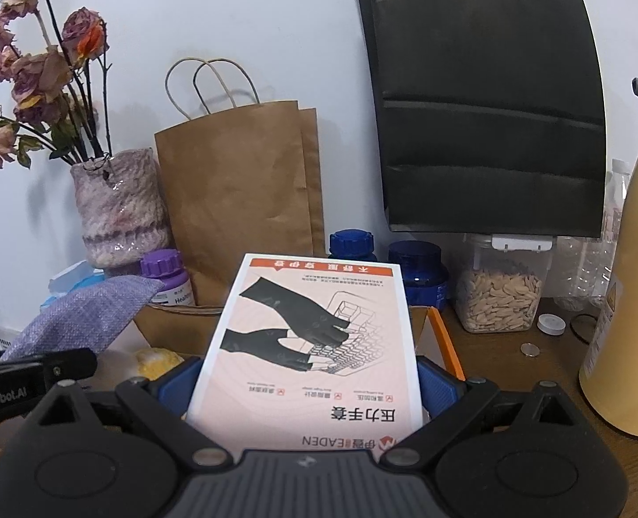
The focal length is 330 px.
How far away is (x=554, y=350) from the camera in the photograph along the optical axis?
0.290 meters

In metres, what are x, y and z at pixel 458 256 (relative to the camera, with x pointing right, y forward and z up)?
(0.159, 0.352, 0.005)

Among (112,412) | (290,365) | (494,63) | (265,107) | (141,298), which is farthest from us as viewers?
(265,107)

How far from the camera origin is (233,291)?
15.5cm

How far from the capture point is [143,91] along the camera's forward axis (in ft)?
1.310

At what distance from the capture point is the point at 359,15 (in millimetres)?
333

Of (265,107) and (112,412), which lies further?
(265,107)

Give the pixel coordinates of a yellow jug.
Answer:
(629, 274)

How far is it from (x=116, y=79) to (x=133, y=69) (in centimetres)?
3.7

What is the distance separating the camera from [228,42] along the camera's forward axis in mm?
365

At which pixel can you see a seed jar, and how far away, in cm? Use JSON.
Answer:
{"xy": [502, 295], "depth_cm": 32.0}

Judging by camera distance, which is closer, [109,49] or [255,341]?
[255,341]

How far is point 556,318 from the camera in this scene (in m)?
0.334

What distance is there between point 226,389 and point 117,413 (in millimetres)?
47

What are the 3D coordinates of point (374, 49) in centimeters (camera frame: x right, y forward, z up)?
(5.5, 27.2, 20.7)

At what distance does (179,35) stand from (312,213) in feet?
1.114

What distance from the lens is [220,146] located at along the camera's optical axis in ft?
1.143

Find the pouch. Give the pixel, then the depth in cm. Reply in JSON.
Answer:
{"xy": [81, 312], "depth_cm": 16.5}

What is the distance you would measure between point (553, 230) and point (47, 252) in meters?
0.874

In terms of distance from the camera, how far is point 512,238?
0.288m
